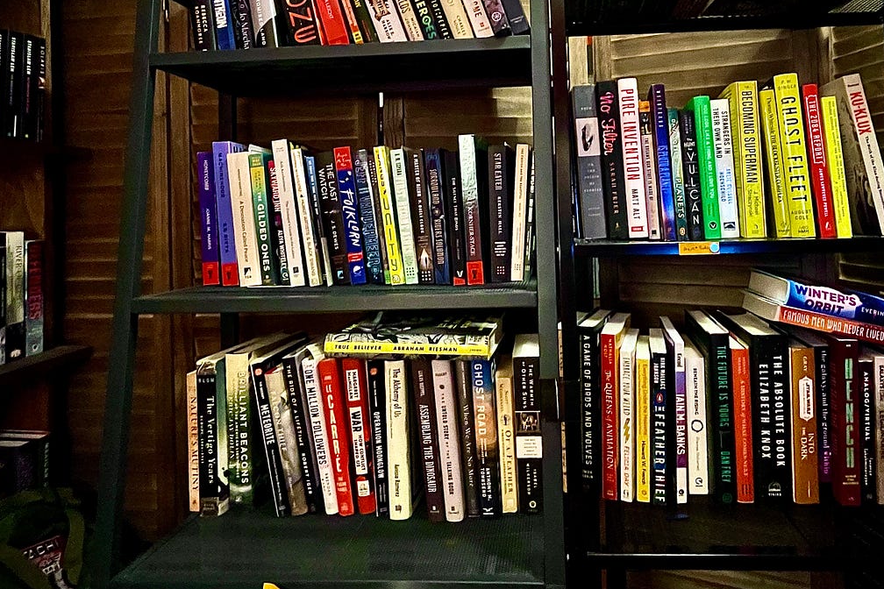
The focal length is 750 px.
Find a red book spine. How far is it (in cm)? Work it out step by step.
Location: (609, 413)
Edge pixels: (608, 333), (611, 498)
Size in pixels = √((611 − 608)² + (498 − 333)²) = 165 px
Real size ≈ 23.2 cm
Depth = focal length × real size ÷ size in pixels = 750 × 23.2 ÷ 165 = 105.5 cm
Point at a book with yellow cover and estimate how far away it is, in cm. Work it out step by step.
Location: (643, 422)
Edge pixels: (642, 337), (643, 501)
Size in pixels = √((643 − 642)² + (501 − 337)²) = 164 px
Real size ≈ 23.0 cm
Depth = focal length × real size ÷ size in pixels = 750 × 23.0 ÷ 164 = 105.2 cm
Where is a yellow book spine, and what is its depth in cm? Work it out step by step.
Location: (795, 156)
Edge pixels: (785, 74), (804, 237)
Size in pixels = √((804 − 785)² + (237 − 74)²) = 164 px
Real size ≈ 22.5 cm
Depth = focal length × real size ÷ size in pixels = 750 × 22.5 ÷ 164 = 102.9 cm
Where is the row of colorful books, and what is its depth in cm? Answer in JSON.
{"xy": [785, 400], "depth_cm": 103.7}
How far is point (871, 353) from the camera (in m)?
1.036
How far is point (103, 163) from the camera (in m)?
1.360
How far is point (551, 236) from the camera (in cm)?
94.1
